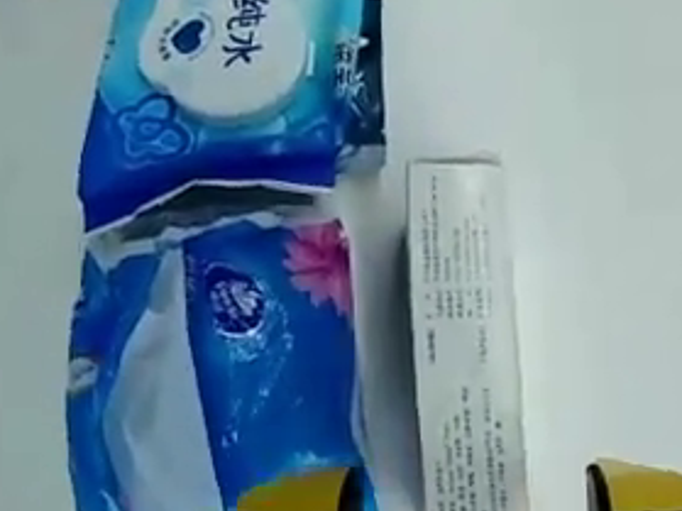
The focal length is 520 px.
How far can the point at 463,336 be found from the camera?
12.8 cm

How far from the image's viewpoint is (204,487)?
126 millimetres

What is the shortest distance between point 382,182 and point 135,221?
0.097 m

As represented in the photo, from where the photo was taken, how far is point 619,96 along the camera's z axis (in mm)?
205

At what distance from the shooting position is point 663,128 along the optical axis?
0.656 feet

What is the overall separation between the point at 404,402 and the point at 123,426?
0.333 feet

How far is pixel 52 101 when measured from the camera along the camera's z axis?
9.09 inches

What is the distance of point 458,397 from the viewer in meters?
0.125

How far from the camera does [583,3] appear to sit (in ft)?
0.716

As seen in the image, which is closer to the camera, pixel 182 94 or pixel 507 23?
pixel 182 94

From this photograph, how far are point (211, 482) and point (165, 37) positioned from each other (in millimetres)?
164

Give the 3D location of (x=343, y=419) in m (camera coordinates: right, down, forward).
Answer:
(-0.001, 0.048, 0.148)

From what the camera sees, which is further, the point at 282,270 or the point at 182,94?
the point at 182,94

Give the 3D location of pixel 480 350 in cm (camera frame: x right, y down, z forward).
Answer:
(3.5, 2.5, 12.7)

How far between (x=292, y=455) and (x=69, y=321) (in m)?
0.131

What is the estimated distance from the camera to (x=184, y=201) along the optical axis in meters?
0.168

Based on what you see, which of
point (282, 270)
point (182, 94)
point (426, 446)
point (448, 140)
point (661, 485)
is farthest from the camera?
point (448, 140)

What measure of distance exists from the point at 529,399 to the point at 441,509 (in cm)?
7.8

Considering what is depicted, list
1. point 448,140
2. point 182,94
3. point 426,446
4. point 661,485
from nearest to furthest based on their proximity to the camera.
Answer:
1. point 661,485
2. point 426,446
3. point 182,94
4. point 448,140

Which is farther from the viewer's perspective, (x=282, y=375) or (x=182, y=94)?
(x=182, y=94)

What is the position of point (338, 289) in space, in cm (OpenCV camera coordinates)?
(-0.1, 1.1, 16.1)

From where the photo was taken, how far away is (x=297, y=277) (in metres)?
0.156
